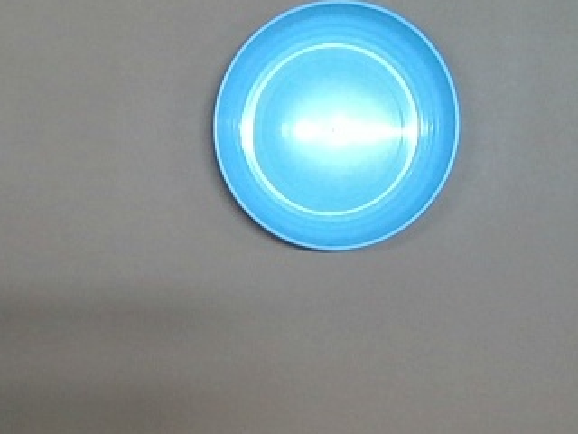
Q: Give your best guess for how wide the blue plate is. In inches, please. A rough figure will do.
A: 8 inches.
